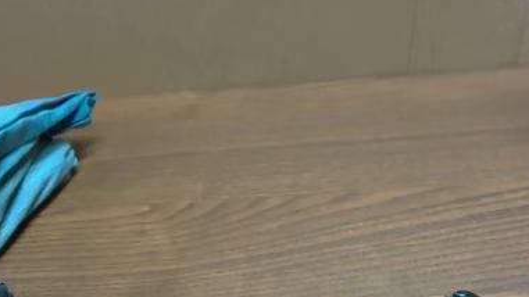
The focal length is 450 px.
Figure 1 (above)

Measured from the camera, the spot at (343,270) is thirty-three centimetres away.
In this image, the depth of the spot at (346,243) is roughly thirty-five centimetres.
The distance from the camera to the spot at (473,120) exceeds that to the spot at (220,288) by twenty centimetres.
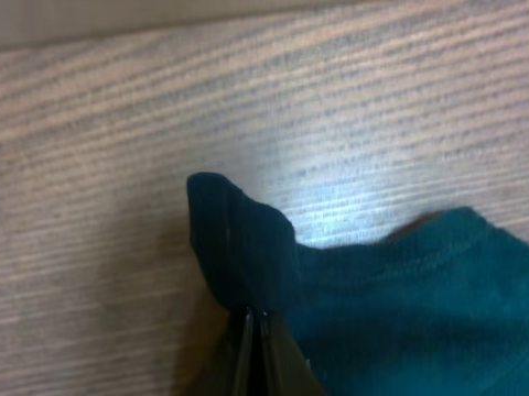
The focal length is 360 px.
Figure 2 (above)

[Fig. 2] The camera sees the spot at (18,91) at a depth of sixteen centimetres.
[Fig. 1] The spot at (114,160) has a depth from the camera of forty-seven centimetres.
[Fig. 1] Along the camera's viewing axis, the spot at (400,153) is forty-six centimetres out.
